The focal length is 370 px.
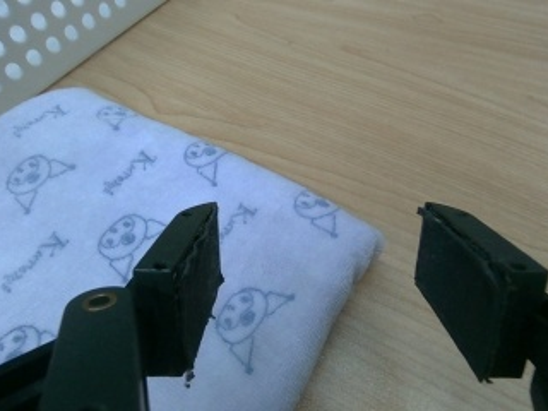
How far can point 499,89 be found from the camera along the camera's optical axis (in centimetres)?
20.9

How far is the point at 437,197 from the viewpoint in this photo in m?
0.17

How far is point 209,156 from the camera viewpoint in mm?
168

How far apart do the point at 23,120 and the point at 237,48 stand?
138 millimetres

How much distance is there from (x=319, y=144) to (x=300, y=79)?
0.185ft

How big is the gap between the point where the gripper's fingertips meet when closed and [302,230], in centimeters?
2.5

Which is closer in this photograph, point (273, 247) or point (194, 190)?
point (273, 247)

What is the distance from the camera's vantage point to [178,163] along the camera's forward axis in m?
0.17

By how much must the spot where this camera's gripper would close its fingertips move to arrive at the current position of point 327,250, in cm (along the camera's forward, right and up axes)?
(1.7, 0.6, -0.9)

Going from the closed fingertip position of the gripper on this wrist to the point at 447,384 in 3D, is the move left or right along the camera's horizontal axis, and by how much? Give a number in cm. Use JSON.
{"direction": "right", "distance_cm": 4.9}

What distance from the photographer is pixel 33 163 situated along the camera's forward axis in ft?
0.56

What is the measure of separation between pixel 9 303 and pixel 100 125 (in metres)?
0.09

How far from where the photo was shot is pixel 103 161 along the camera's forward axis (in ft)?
0.56

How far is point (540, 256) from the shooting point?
0.496ft

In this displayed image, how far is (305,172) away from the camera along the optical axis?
0.19 m

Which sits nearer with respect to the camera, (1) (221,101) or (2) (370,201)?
(2) (370,201)

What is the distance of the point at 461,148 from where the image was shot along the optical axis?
18.8cm

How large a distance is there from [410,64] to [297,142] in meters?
0.10

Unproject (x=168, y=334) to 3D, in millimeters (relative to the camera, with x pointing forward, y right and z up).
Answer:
(69, -19, -24)

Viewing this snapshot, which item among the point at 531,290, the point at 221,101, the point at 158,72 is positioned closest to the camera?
the point at 531,290

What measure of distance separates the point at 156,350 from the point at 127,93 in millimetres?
209

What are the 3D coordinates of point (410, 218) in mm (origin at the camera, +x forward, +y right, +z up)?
(168, 62, -6)

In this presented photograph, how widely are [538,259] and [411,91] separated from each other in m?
0.11

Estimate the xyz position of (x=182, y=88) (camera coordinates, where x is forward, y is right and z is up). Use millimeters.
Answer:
(237, -58, 74)

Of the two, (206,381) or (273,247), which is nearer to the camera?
(206,381)

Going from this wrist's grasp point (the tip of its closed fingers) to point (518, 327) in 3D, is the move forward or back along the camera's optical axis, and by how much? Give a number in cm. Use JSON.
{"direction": "back", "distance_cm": 4.7}

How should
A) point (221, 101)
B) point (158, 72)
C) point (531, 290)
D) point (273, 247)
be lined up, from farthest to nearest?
1. point (158, 72)
2. point (221, 101)
3. point (273, 247)
4. point (531, 290)
